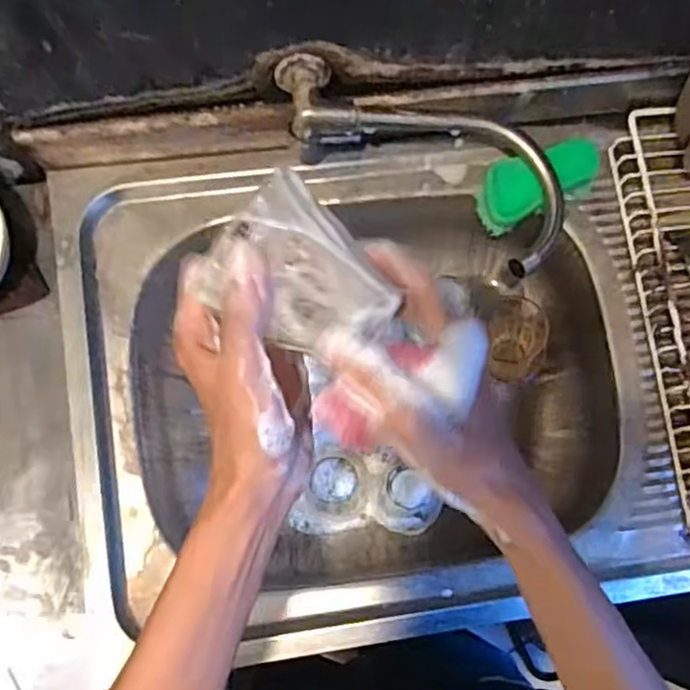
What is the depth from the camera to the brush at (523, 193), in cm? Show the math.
Edge pixels: (476, 211), (598, 145)
Physical span across the line of sight ≈ 13.6 cm
Span in pixels = sqrt((598 - 476)^2 + (211 - 145)^2) = 139 px
Focal length ≈ 680 px
Depth = focal length * physical span / span in pixels = 680 * 13.6 / 139 = 66.5 cm
